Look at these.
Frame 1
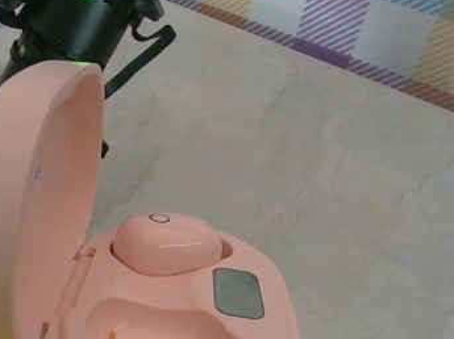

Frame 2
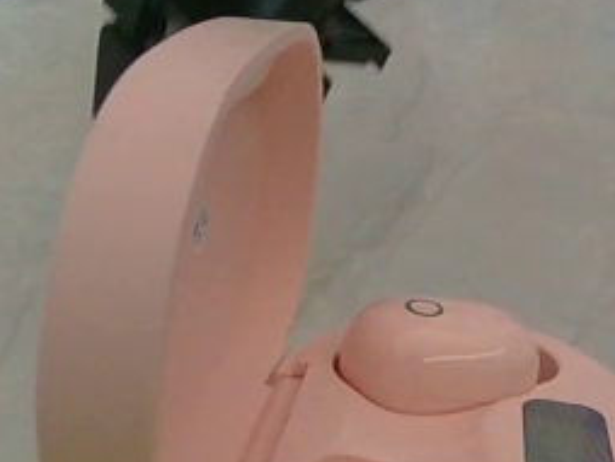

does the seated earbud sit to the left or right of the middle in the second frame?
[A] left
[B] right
B
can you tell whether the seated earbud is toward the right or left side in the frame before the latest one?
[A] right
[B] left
B
